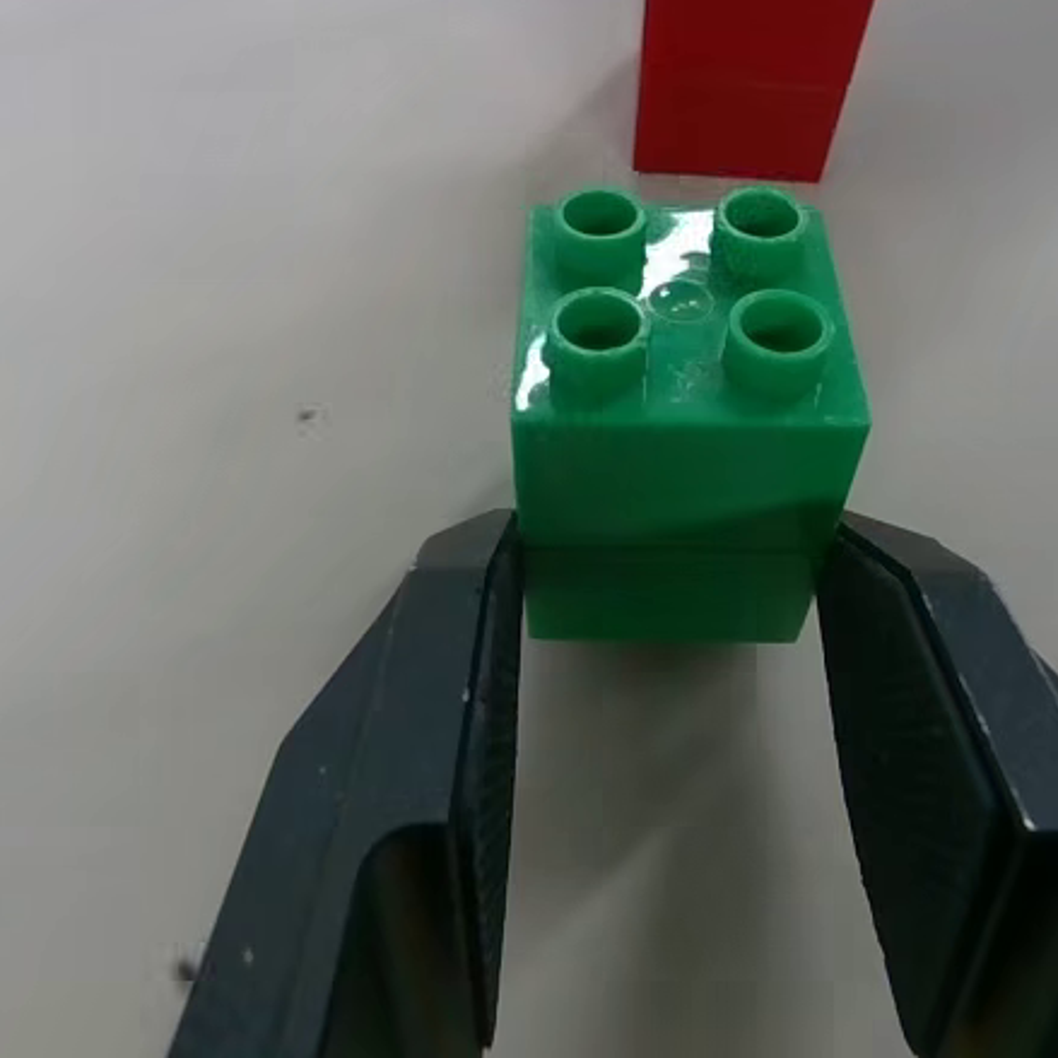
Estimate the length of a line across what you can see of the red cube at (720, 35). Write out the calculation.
True span: about 3.4 cm
Opposite edges: (643, 31), (862, 44)
Span in the image = sqrt((862 - 643)^2 + (44 - 31)^2) = 219 px
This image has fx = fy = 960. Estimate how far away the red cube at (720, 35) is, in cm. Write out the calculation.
Depth = focal length * true span / span in the image = 960 * 3.4 / 219 = 14.9 cm
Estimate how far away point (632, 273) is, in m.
0.098
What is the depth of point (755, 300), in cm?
8.9
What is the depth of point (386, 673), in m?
0.069
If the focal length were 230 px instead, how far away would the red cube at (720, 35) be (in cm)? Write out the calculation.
Depth = focal length * true span / span in the image = 230 * 3.4 / 219 = 3.6 cm
